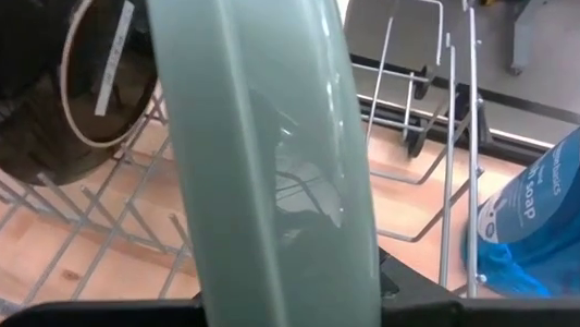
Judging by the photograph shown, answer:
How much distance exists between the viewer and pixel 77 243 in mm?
335

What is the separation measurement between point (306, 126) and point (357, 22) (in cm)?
206.2

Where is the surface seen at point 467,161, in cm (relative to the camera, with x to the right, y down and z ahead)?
(19.9, -0.2, 40.1)

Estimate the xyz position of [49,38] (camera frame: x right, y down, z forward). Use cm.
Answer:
(-13.7, -7.1, 19.6)

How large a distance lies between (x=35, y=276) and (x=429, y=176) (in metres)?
0.397

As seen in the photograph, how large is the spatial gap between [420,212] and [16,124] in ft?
1.135

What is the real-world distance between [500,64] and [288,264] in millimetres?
2058

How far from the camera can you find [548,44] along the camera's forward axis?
185.5 cm

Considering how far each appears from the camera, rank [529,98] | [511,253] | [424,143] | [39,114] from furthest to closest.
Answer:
[529,98] > [424,143] > [511,253] > [39,114]

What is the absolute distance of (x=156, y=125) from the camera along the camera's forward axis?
1.361ft

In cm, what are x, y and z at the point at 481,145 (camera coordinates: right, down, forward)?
(21.5, -2.0, 40.0)

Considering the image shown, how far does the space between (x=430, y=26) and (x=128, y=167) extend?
76.74 inches

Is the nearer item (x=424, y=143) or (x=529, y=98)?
(x=424, y=143)

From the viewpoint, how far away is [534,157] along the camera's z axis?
39.5 centimetres

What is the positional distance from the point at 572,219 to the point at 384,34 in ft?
6.054

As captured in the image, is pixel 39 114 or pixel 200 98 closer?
pixel 200 98

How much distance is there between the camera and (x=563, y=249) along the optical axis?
24.0cm

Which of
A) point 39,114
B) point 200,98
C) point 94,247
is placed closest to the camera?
point 200,98

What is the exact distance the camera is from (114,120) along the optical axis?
29.0 cm

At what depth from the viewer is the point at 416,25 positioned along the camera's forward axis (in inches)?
75.91

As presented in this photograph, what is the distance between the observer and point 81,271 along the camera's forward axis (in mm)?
321

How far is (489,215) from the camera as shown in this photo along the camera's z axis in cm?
31.6

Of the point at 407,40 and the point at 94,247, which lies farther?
the point at 407,40
